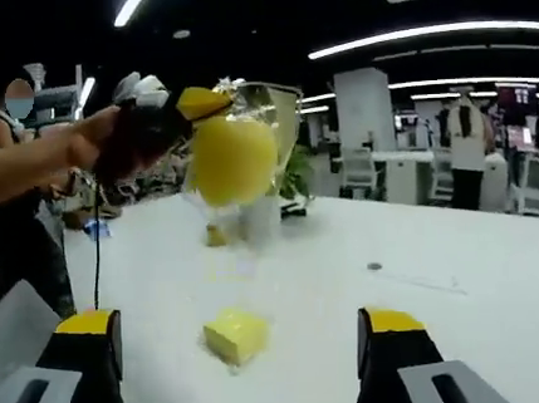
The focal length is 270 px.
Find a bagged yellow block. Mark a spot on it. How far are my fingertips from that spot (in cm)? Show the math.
Where the fingertips would meet: at (260, 304), depth ≈ 12.8 cm
Bagged yellow block: at (234, 158), depth ≈ 20.7 cm
Forward = object depth - fingertip depth = 20.7 - 12.8 = 7.9 cm
Right of the fingertips ≈ -1.4 cm
Down from the fingertips ≈ -8.5 cm
Distance = √(forward² + right² + down²) = √(7.9² + (-1.4)² + (-8.5)²) = 11.7 cm
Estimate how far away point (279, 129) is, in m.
0.20
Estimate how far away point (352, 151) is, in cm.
328.1
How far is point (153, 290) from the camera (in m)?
0.59
